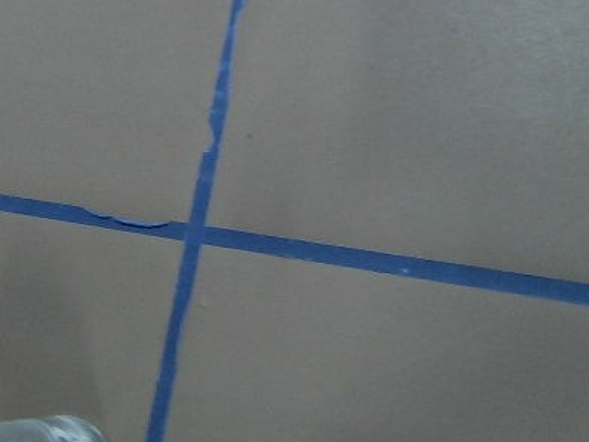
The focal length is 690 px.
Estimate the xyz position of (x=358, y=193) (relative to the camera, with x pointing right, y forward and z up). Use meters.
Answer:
(0.032, 0.357, 0.014)

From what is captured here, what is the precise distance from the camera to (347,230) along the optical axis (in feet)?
1.165

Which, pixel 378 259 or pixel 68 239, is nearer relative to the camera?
pixel 378 259

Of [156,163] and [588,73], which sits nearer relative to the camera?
[588,73]

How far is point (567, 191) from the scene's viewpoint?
0.335 metres

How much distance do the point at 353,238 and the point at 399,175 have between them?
40 mm

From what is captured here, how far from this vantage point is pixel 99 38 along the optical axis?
1.342ft

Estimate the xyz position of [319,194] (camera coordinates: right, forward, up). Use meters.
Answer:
(0.013, 0.362, 0.014)

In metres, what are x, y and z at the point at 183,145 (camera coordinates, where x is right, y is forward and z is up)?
(-0.062, 0.384, 0.042)

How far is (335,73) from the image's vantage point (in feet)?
1.218

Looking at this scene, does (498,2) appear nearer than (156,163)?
Yes

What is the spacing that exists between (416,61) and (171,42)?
0.140 meters

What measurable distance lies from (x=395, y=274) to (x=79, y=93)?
0.213 m

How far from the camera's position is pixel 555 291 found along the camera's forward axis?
0.329m

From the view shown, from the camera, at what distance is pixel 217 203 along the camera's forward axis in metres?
0.373

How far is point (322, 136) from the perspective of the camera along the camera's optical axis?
36.7 cm

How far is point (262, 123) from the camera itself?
1.233 feet

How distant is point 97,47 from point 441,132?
8.19 inches

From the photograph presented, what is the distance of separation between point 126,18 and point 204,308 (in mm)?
180

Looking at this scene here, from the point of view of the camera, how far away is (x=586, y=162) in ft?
1.101

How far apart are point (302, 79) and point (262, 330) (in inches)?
5.36
